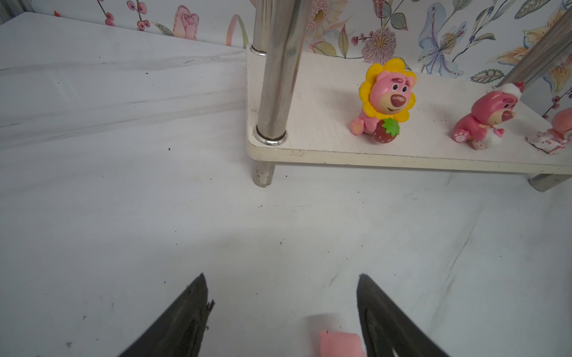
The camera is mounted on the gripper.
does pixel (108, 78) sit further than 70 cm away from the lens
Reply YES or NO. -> NO
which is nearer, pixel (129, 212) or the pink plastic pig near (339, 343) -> The pink plastic pig near (339, 343)
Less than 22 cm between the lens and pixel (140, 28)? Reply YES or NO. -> NO
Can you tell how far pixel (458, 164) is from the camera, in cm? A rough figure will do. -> 22 cm
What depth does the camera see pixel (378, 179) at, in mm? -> 269 mm
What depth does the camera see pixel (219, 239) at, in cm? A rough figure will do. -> 18 cm
